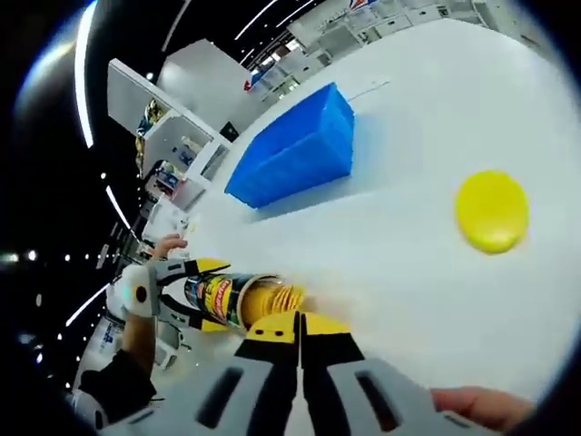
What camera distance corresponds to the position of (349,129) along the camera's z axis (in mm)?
259

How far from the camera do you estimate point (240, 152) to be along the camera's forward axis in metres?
0.863

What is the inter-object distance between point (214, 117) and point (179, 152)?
1.867m

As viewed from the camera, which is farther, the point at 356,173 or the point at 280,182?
the point at 280,182

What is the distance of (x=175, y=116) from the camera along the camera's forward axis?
907mm

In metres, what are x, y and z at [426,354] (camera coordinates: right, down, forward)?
(0.087, 0.095, 0.085)

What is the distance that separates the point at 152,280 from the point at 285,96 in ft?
3.484

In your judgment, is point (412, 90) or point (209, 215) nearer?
point (412, 90)

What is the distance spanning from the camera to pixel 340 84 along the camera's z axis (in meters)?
0.450

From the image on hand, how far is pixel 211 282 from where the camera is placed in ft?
0.672

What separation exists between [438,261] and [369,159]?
15.3 cm

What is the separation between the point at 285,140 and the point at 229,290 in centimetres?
32.8

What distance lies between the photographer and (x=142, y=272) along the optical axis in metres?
0.195

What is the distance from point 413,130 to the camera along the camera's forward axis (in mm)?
192

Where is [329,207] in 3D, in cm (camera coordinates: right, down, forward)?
(3.5, -1.3, 23.4)

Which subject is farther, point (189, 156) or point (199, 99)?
point (199, 99)

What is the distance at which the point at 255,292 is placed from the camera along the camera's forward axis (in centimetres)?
15.8

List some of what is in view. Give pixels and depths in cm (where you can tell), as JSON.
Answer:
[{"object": "box", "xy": [290, 156], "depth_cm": 22.4}, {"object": "container", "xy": [238, 299], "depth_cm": 15.1}, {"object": "lid", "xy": [491, 210]}]
